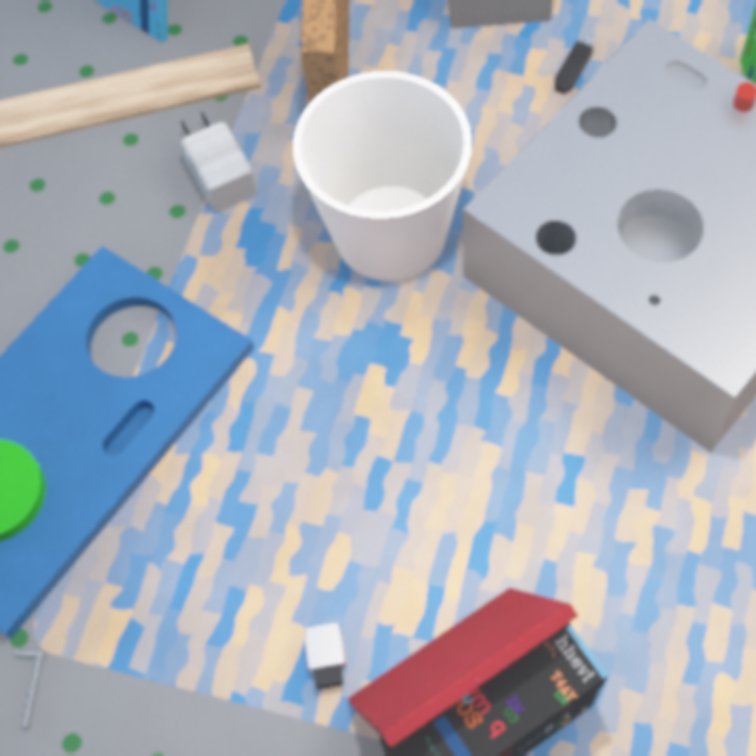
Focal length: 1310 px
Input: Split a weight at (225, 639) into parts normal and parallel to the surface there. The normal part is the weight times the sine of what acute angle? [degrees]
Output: about 90°
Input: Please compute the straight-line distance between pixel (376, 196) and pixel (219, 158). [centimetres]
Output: about 9 centimeters
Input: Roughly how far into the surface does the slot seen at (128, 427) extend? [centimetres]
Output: about 1 centimeter
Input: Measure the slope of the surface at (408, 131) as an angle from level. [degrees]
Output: about 81°
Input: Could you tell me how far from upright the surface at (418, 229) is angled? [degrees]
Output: about 9°
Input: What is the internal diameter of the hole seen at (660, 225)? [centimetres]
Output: about 4 centimeters
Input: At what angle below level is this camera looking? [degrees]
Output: about 64°
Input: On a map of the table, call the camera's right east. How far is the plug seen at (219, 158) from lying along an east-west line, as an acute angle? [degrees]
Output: about 63°
